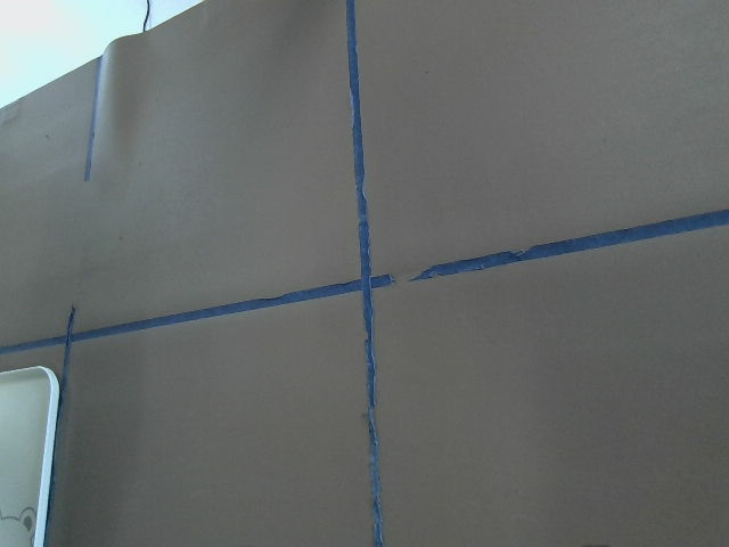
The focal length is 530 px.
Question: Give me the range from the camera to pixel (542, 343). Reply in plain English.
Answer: The range from the camera to pixel (542, 343) is 37.5 centimetres.

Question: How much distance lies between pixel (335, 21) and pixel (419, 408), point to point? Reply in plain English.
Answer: Measured point to point, pixel (335, 21) and pixel (419, 408) are 39.5 centimetres apart.

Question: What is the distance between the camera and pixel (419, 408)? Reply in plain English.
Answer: Along the camera's viewing axis, pixel (419, 408) is 40.5 centimetres out.

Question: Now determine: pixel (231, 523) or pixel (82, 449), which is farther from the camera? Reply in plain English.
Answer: Between pixel (231, 523) and pixel (82, 449), the object deeper in the scene is pixel (82, 449).

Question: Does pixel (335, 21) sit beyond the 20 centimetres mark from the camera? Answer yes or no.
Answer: Yes.

